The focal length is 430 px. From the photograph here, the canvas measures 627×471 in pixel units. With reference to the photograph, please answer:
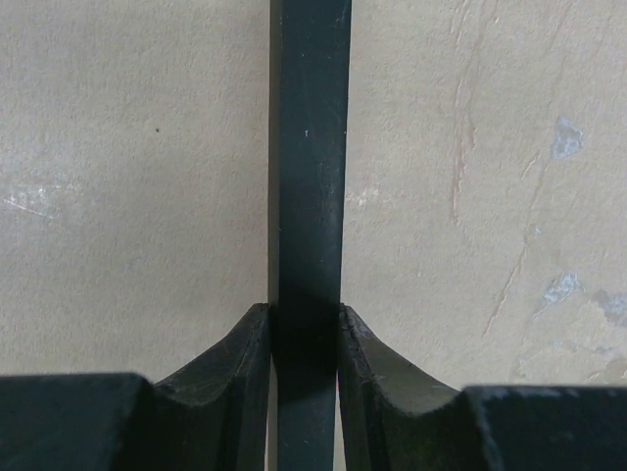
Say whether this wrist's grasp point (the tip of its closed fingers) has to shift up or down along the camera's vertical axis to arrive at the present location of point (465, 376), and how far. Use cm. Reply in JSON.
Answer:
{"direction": "down", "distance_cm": 3.9}

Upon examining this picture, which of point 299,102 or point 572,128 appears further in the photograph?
point 572,128

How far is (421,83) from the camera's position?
0.551 ft

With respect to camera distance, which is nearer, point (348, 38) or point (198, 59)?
point (348, 38)

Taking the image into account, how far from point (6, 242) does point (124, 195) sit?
43 millimetres

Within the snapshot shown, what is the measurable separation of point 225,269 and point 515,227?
128 millimetres

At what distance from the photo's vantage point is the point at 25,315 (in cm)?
15.2

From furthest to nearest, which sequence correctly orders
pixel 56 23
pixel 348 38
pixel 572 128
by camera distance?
pixel 572 128
pixel 56 23
pixel 348 38

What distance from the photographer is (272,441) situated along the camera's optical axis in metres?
0.135

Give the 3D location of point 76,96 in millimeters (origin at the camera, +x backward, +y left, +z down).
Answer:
(-142, 80, -47)

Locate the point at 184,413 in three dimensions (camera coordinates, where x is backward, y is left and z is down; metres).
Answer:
(-0.043, 0.013, 0.018)

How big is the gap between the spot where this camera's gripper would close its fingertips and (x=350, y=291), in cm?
3.6

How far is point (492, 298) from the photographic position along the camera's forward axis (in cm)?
19.5

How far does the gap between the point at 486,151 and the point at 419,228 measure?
4.3cm

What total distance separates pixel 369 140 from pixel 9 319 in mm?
149

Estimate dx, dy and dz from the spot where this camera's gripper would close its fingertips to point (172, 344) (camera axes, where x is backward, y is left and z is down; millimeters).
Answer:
(-19, 53, 15)

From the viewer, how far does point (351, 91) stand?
6.39 inches

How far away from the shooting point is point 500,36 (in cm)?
17.1

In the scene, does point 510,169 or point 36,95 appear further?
point 510,169

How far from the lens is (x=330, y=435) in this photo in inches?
5.40

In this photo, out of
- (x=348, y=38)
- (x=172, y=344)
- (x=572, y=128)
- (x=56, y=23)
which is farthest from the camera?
(x=572, y=128)

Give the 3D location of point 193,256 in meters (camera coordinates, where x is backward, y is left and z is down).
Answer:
(-0.162, 0.046, 0.008)

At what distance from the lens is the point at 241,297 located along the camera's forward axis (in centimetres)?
16.9

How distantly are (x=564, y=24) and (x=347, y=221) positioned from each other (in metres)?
0.122

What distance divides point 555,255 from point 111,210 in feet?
0.632

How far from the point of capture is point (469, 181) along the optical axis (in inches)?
7.12

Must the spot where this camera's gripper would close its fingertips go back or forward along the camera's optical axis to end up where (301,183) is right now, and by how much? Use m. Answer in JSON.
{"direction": "back", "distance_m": 0.026}
